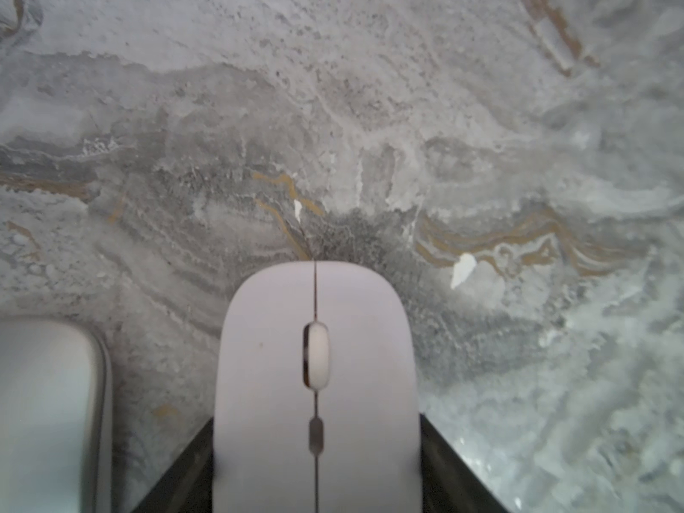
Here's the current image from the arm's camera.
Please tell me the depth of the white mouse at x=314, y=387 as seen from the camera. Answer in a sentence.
The range from the camera to the white mouse at x=314, y=387 is 2.9 in.
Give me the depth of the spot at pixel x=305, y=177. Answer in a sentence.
In this image, the depth of the spot at pixel x=305, y=177 is roughly 3.9 in.
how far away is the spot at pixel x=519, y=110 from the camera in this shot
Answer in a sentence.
From the lens, the spot at pixel x=519, y=110 is about 4.3 in away.
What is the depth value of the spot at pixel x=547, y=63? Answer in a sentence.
The spot at pixel x=547, y=63 is at a depth of 4.4 in.
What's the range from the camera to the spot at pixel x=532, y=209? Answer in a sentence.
The distance between the lens and the spot at pixel x=532, y=209 is 4.3 in.
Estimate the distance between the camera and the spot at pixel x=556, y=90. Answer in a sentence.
Seen from the camera, the spot at pixel x=556, y=90 lies at a depth of 4.4 in.
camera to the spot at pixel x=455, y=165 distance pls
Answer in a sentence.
Looking through the camera, the spot at pixel x=455, y=165 is about 4.2 in away.
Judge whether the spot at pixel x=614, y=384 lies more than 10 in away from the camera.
No.
